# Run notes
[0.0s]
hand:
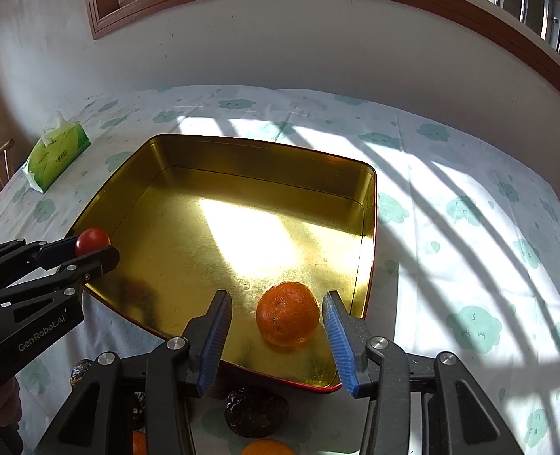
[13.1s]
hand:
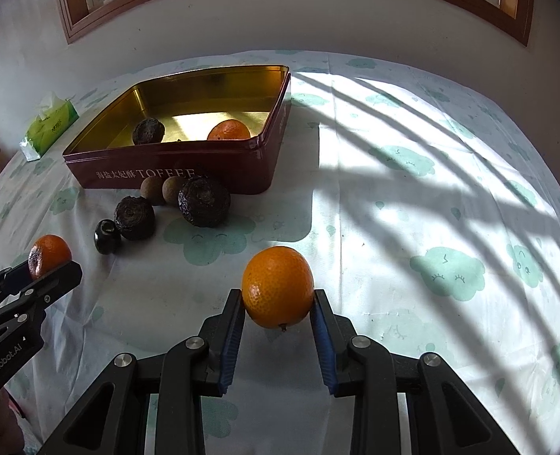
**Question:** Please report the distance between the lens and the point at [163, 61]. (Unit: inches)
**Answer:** Approx. 22.5 inches.

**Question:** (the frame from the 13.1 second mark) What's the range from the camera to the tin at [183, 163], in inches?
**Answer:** Approx. 6.7 inches.

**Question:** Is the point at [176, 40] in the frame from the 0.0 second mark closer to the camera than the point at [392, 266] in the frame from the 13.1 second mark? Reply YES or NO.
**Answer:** NO.

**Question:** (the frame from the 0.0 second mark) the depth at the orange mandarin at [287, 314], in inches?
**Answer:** Approx. 5.2 inches.

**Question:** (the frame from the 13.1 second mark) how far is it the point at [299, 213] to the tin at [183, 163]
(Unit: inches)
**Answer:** Approx. 3.8 inches.

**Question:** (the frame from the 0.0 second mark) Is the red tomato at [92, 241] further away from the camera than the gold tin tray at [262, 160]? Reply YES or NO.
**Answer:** NO.

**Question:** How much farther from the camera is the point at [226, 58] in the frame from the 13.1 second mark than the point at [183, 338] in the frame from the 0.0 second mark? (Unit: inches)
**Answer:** 14.0 inches.

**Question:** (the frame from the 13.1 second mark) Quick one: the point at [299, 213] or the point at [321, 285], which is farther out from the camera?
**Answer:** The point at [299, 213].

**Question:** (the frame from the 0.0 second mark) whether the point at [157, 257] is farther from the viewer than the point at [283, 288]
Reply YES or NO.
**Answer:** YES.

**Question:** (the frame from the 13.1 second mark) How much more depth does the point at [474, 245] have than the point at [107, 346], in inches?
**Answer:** Approx. 1.4 inches.

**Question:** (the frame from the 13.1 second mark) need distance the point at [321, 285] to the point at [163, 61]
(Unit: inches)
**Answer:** Approx. 31.9 inches.

